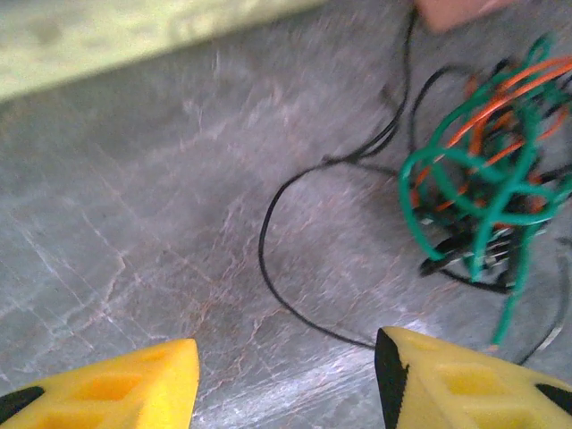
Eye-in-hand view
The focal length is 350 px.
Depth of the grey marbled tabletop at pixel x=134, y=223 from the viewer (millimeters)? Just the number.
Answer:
134
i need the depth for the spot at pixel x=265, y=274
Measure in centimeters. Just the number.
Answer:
14.2
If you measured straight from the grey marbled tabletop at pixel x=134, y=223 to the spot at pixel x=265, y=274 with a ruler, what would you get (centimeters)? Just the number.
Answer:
5.5
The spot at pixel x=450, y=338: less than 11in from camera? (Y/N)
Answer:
Y
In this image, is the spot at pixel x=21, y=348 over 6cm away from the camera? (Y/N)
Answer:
Y
